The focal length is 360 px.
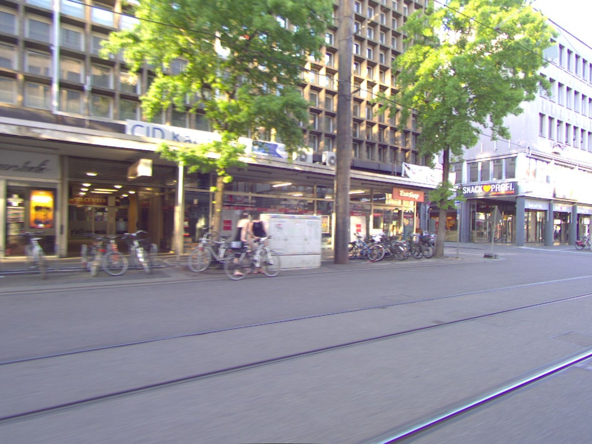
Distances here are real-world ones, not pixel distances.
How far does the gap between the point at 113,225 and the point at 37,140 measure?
2106cm

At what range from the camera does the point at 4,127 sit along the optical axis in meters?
8.87

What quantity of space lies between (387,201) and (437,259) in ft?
24.1

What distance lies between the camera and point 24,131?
9.11 meters

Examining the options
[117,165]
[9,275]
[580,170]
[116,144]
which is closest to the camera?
[9,275]

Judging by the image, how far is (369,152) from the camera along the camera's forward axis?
20242 mm

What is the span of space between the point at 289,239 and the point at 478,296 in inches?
212

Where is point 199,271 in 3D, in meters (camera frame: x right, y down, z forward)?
(-2.55, 1.27, 9.55)

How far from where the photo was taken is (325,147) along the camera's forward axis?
18759 millimetres

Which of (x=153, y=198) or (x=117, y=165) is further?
(x=153, y=198)

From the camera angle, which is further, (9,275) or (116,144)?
(116,144)

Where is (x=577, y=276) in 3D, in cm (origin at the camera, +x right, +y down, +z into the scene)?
(879, 165, 1173)

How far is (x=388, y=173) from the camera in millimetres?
20851

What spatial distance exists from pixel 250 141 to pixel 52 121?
638cm

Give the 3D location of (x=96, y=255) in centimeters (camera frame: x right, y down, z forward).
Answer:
(-496, 80, 883)

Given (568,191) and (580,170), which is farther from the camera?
(580,170)

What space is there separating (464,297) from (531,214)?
4726cm

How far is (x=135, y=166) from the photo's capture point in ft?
37.6

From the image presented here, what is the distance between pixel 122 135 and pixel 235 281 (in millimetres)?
5525

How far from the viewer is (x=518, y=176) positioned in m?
30.1

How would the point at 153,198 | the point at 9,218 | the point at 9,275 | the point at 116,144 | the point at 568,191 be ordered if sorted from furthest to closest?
the point at 568,191 → the point at 153,198 → the point at 9,218 → the point at 116,144 → the point at 9,275

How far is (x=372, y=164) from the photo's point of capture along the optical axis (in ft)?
64.5

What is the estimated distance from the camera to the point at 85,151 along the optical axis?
11.9 meters
